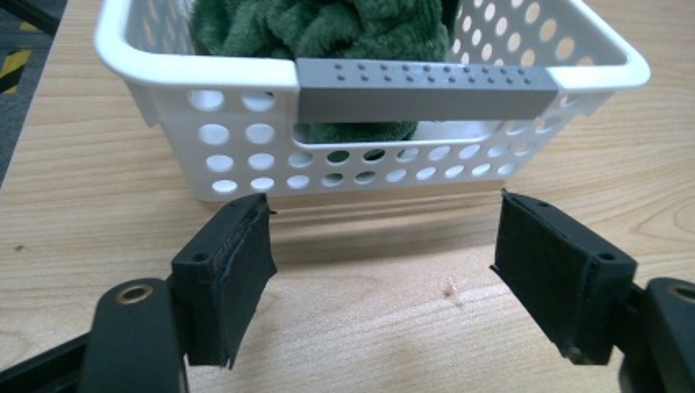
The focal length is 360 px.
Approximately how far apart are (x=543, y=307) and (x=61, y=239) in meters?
0.16

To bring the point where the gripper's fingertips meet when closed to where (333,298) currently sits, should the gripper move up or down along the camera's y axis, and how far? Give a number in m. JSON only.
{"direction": "down", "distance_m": 0.032}

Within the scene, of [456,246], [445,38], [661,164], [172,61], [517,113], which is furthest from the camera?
[661,164]

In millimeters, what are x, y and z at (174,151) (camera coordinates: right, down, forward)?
(-56, -15, 114)

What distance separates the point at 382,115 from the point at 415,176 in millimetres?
62

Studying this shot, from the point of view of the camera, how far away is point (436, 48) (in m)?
0.13

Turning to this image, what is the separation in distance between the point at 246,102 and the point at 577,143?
0.20m

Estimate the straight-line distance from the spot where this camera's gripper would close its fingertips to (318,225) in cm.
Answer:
4.6

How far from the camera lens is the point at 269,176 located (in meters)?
0.14

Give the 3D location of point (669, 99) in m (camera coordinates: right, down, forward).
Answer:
(0.240, -0.073, 0.264)

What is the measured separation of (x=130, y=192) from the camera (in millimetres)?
148

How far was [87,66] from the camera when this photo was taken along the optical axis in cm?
18.4

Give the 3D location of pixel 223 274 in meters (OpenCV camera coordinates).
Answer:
(-0.025, 0.015, 0.070)

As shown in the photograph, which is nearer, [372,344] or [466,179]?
[372,344]

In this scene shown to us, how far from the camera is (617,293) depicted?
0.07 metres

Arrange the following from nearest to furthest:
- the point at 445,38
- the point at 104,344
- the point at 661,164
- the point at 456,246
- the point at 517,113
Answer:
the point at 104,344 < the point at 517,113 < the point at 445,38 < the point at 456,246 < the point at 661,164

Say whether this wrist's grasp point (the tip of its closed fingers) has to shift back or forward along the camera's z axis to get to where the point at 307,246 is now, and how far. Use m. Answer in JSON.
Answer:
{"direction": "forward", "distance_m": 0.034}

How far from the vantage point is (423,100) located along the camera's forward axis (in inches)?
3.94

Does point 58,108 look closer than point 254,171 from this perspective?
No

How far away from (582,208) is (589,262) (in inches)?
5.44

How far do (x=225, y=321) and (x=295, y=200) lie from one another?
9.1cm

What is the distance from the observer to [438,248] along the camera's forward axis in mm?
157

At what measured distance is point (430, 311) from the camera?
14.0cm

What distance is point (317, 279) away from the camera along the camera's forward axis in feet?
0.46

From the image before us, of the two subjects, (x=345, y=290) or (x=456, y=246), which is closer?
(x=345, y=290)

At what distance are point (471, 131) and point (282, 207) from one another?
0.12 m

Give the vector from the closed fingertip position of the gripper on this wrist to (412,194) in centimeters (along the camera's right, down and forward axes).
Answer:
(2.1, -0.9, 5.8)
